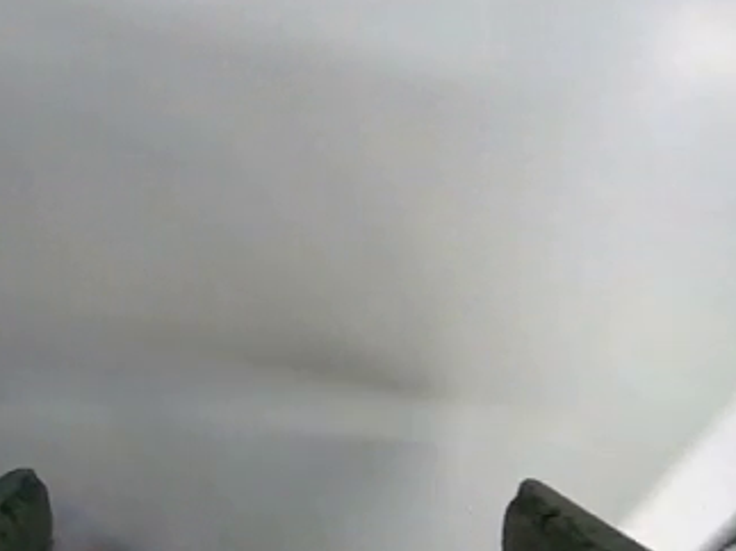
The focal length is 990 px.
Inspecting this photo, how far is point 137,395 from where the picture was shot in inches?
6.63

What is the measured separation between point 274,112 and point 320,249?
24 millimetres

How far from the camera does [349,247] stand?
165 mm

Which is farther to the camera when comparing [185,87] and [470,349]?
[470,349]

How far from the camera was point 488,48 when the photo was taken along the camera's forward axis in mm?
155

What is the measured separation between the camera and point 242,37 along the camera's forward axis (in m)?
0.147

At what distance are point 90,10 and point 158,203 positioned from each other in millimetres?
30

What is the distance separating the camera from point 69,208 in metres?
0.153

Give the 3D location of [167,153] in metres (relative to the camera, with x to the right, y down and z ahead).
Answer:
(-0.031, -0.019, 0.152)

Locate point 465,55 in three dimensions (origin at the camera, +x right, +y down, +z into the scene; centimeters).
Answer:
(1.4, -3.3, 15.5)

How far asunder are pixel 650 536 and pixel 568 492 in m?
0.024

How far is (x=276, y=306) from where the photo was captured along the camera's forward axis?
0.166 meters

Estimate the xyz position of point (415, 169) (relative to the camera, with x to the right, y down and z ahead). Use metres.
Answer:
(0.007, -0.017, 0.161)

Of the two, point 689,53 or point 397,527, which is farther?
point 397,527

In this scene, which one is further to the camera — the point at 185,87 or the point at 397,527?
the point at 397,527

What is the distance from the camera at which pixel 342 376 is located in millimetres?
175

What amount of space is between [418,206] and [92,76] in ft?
0.180

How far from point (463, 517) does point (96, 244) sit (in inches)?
3.54

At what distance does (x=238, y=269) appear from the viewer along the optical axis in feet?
0.533

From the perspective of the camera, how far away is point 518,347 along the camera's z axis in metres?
0.179
